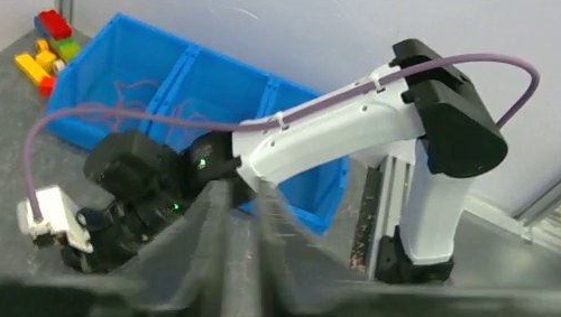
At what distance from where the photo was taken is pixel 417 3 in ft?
2.600

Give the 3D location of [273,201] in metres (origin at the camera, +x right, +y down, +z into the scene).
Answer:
(-0.002, 0.010, 0.122)

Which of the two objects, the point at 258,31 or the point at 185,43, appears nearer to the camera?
the point at 185,43

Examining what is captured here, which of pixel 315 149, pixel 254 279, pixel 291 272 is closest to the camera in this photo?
pixel 291 272

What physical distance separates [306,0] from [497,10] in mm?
305

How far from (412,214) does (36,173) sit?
53.6 cm

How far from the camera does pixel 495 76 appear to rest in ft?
2.754

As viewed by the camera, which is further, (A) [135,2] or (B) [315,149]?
(A) [135,2]

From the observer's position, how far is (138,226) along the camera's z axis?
1.697ft

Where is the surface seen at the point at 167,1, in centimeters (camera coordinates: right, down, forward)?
(-21.7, -30.2, 89.7)

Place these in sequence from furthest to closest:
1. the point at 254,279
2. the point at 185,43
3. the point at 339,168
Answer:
1. the point at 185,43
2. the point at 339,168
3. the point at 254,279

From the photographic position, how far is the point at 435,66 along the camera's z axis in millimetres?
459

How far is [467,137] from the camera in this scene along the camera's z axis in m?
0.453

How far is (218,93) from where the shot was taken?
89.6cm

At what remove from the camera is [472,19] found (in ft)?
2.582

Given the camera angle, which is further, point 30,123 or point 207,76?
point 207,76

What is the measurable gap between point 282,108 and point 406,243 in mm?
349

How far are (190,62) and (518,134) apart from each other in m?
0.606

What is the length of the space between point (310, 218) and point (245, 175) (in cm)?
28.5

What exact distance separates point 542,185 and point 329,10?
1.757ft

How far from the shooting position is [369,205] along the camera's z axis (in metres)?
0.902

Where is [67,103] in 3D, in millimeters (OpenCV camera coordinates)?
(-340, -88, 744)

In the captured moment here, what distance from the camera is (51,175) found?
704mm
